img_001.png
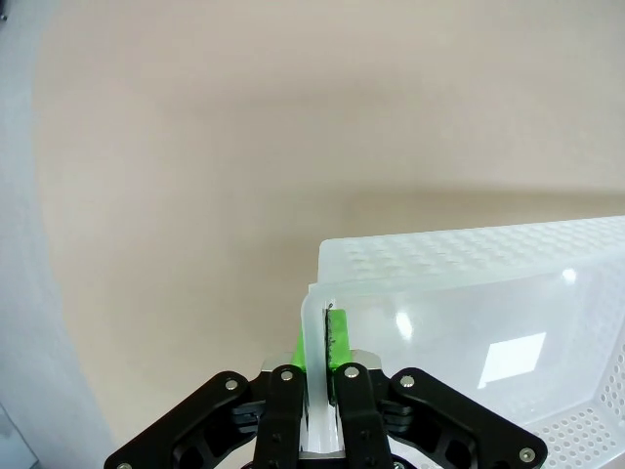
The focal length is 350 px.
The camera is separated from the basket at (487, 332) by 21.0 cm.
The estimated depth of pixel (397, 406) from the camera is 9.6 cm.
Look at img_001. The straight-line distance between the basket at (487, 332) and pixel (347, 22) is 22.9 cm.
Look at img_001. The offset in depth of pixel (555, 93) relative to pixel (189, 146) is -6.2 cm.
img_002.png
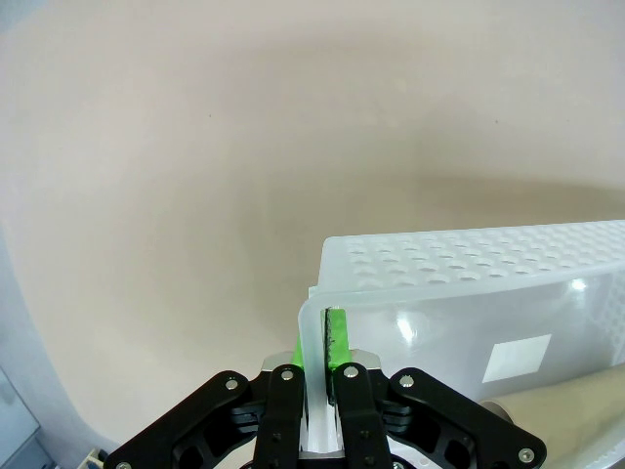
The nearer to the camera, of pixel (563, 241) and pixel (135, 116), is pixel (563, 241).
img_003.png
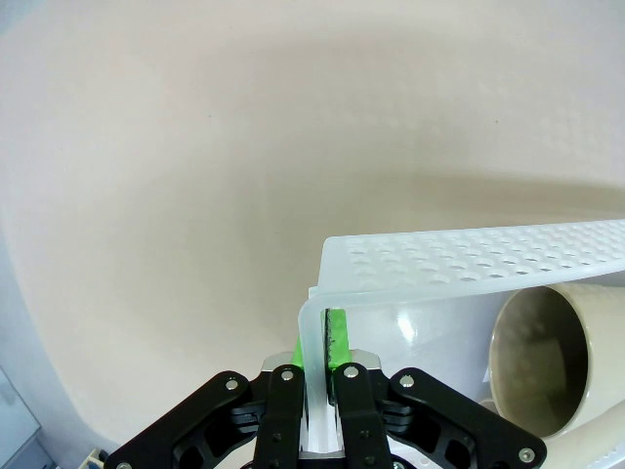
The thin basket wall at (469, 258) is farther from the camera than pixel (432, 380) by 2.6 cm.
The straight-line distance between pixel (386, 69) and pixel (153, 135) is 17.1 cm.
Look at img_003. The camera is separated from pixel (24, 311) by 37.2 cm.
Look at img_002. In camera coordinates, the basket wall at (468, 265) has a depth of 11.9 cm.
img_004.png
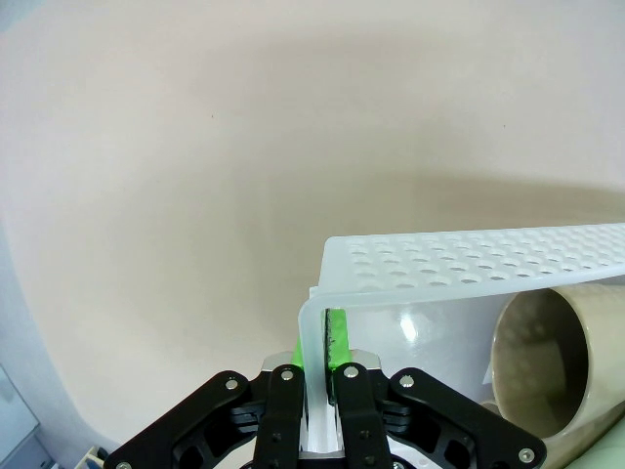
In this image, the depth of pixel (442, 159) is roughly 20.2 cm.
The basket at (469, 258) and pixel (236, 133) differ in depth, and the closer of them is the basket at (469, 258).
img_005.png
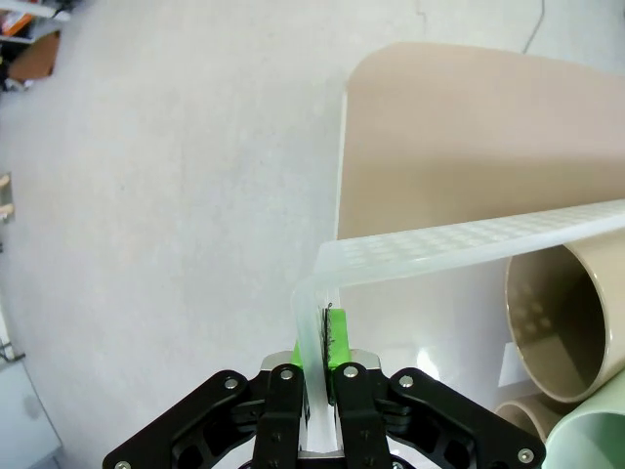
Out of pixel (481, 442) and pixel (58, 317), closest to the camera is pixel (481, 442).
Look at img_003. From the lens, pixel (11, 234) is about 32.4 cm away.
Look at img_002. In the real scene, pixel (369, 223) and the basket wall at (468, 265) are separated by 11.2 cm, point to point.
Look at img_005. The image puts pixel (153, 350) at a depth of 162.7 cm.
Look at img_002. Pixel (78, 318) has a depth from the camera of 33.6 cm.
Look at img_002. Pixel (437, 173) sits 20.7 cm from the camera.
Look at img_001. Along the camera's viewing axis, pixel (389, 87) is 21.8 cm out.
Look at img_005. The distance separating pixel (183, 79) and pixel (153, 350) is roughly 130.2 cm.
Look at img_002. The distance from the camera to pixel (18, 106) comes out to 25.8 cm.
